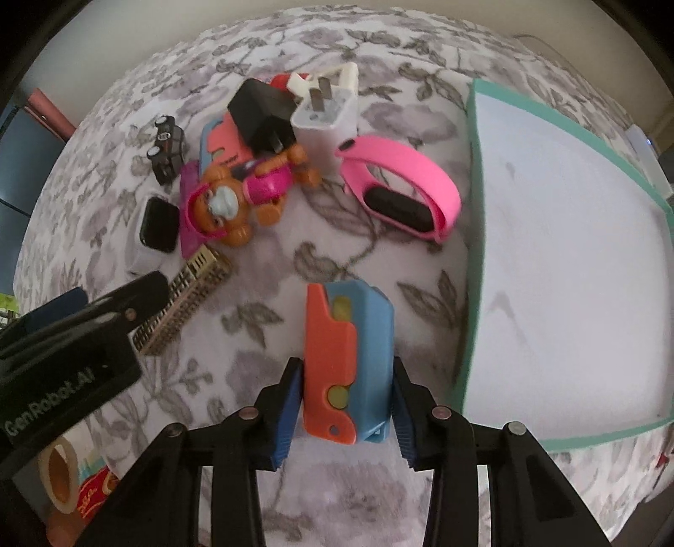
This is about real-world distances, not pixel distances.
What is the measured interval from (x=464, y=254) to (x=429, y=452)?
4.15 inches

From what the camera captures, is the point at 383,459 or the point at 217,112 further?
the point at 217,112

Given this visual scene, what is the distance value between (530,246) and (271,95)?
18.7 cm

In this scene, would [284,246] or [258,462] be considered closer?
[258,462]

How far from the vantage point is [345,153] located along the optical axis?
102 mm

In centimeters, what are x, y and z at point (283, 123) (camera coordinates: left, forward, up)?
(3.4, 12.5, 10.1)

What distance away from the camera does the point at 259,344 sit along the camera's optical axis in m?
0.133

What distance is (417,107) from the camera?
0.153 m

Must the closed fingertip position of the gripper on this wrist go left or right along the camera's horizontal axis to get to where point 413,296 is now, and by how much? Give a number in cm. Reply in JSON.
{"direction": "right", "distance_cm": 3.6}

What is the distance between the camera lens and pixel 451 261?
0.429 ft

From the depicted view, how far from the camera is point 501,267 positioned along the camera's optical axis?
0.124 m

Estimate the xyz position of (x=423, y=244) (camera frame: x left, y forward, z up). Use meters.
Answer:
(-0.044, 0.134, 0.028)

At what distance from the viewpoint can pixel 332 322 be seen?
0.106m

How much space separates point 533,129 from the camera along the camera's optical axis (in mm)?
136

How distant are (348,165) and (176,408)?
0.571 feet

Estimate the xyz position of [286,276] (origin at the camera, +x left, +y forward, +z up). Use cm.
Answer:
(3.0, 13.9, 1.1)

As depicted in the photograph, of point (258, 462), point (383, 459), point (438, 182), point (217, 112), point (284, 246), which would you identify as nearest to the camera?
point (258, 462)

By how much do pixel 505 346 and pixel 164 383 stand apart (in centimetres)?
20.7

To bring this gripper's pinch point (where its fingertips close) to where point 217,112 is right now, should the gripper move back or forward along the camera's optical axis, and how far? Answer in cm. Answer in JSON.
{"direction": "forward", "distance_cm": 4.7}

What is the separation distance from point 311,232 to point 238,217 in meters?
0.041

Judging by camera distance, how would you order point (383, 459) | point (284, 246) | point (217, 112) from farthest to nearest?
point (217, 112)
point (284, 246)
point (383, 459)

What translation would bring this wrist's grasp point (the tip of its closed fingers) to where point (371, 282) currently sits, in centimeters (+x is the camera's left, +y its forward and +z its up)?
(-1.4, 0.4, 4.4)

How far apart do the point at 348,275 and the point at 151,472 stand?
123mm

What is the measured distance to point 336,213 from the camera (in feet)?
0.467

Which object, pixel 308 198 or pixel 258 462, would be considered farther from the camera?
pixel 308 198

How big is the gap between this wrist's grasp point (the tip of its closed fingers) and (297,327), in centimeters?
3.2

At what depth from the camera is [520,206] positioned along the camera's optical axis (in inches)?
5.07
